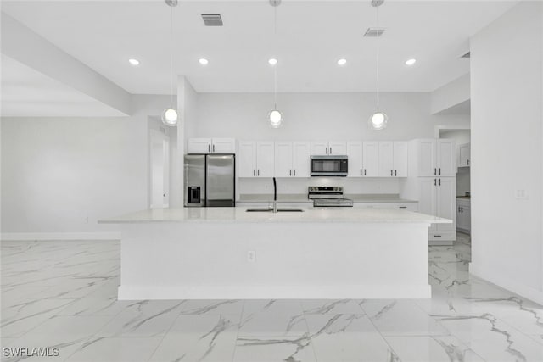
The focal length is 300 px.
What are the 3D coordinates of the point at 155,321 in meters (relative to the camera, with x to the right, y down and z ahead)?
(-0.96, 1.17, 2.48)

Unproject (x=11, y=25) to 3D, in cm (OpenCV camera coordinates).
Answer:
(-280, -167, 320)

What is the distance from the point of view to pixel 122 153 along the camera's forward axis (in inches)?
239

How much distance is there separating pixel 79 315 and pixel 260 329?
1.63m

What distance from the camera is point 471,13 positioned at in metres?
3.22

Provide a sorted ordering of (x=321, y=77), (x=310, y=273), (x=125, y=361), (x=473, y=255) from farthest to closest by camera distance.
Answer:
(x=321, y=77)
(x=473, y=255)
(x=310, y=273)
(x=125, y=361)

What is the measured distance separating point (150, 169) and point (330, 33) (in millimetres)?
4461

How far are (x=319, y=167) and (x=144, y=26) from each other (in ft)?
11.7

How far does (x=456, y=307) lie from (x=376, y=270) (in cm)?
74

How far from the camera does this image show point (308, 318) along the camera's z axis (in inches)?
99.3

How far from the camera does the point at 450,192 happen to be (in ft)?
17.9

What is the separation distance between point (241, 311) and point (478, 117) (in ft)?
11.5

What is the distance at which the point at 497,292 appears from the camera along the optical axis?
3107mm

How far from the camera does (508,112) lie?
314cm

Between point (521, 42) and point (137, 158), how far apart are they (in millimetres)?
6169

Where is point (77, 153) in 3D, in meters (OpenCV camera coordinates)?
(-3.94, -0.57, 6.04)

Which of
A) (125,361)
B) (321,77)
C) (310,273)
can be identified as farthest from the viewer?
(321,77)

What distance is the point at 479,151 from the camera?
3.55m

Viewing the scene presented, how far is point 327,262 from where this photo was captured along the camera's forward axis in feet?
9.77

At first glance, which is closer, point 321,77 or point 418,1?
point 418,1

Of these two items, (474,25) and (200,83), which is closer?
(474,25)

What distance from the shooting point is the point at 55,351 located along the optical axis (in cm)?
206

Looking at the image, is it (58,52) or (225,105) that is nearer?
(58,52)
